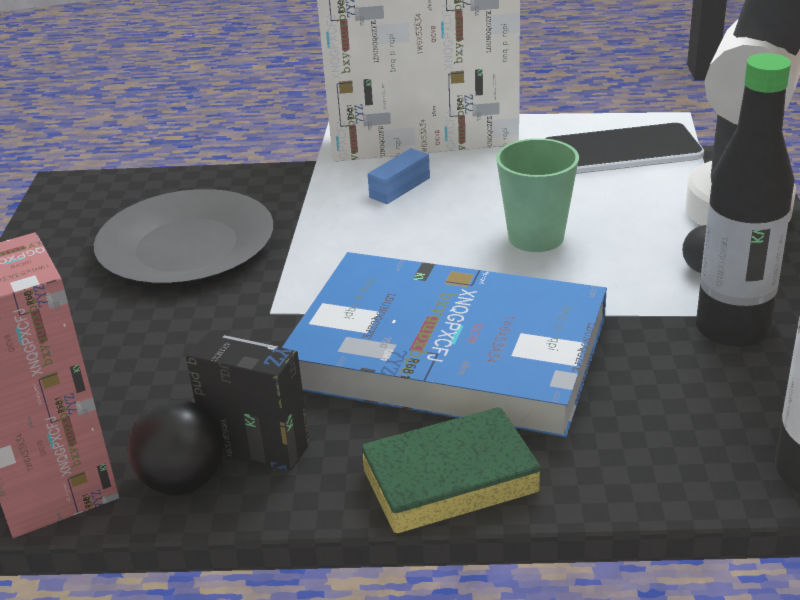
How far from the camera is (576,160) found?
102.5cm

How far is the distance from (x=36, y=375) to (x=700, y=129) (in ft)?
8.069

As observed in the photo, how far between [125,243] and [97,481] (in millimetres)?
346

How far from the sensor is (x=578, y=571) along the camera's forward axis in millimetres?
1755

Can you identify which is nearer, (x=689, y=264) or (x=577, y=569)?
(x=689, y=264)

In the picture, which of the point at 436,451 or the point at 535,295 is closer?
the point at 436,451

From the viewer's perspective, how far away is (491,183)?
46.15 inches

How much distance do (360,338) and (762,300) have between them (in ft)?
1.039

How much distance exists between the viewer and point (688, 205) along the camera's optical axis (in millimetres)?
1089

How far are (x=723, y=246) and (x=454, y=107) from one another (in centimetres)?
40.5

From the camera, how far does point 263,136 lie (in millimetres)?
3038

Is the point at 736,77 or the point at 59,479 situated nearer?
the point at 59,479

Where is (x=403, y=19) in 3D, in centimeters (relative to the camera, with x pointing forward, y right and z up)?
(114.8, 0.3, 27.8)

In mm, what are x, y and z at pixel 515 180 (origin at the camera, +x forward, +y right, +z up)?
(1016, 101, 105)

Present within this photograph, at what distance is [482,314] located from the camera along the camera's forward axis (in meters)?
0.931

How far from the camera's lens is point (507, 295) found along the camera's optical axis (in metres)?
0.951

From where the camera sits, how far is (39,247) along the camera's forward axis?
0.749m

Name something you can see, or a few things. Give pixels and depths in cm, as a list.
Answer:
- cup [537, 195]: 101.8 cm
- bottle [748, 214]: 86.1 cm
